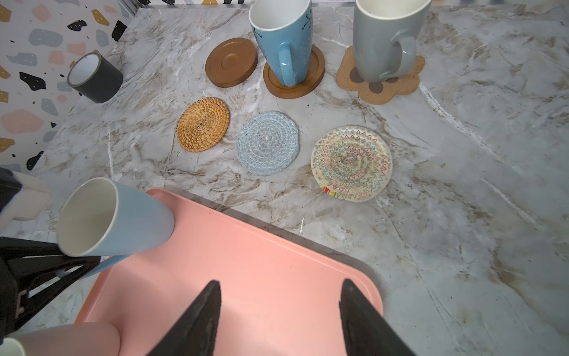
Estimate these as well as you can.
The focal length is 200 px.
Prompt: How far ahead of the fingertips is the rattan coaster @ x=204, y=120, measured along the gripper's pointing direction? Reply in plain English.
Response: Around 31.0 cm to go.

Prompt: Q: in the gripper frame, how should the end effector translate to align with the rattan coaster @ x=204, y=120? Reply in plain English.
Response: Translate 13.5 cm to the left and 0.8 cm up.

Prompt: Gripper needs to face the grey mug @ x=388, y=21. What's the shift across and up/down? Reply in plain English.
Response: I'd say 11.7 cm to the right and 12.9 cm up.

